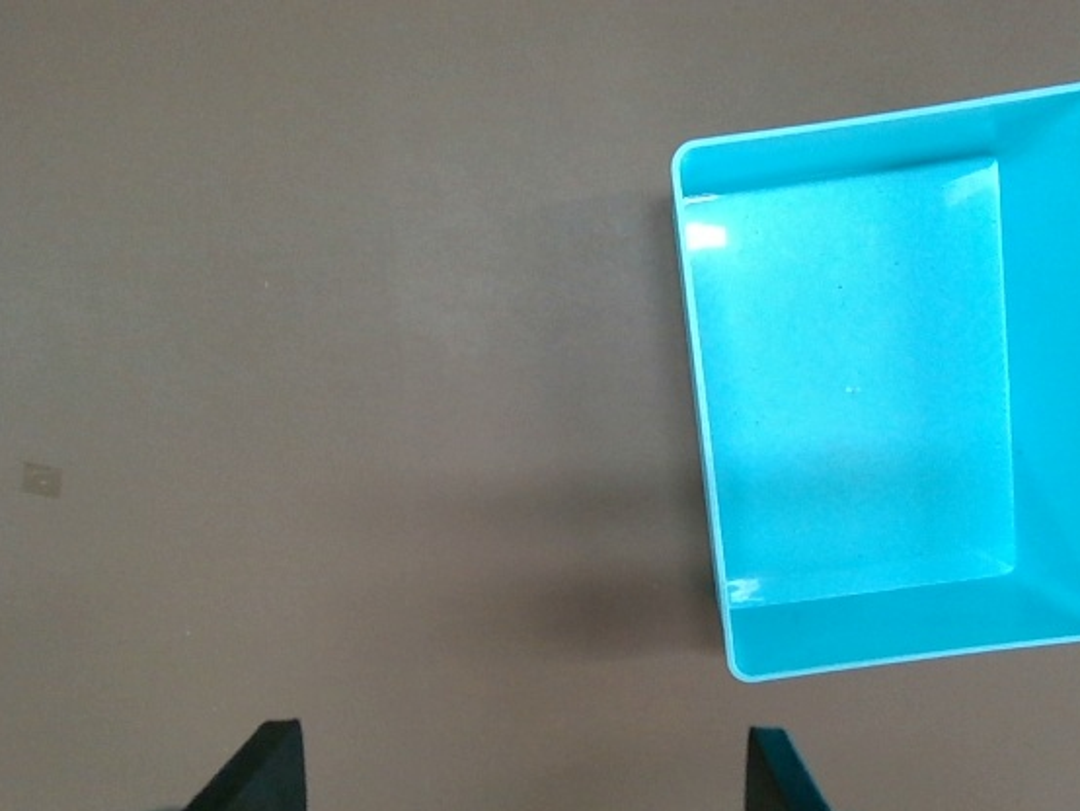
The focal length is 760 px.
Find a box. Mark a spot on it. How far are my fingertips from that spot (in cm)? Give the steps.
Where the fingertips would meet: pixel (532, 745), depth ~ 16.4 cm
Box: pixel (1065, 351), depth ~ 46.6 cm
Ahead = object depth - fingertip depth = 46.6 - 16.4 = 30.2 cm
Right of the fingertips ~ 31.2 cm
Down from the fingertips ~ -13.4 cm
Distance = sqrt(ahead**2 + right**2 + down**2) = sqrt(30.2**2 + 31.2**2 + (-13.4)**2) = 45.4 cm
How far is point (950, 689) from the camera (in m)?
0.57
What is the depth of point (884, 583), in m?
0.56
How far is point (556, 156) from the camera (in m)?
0.51
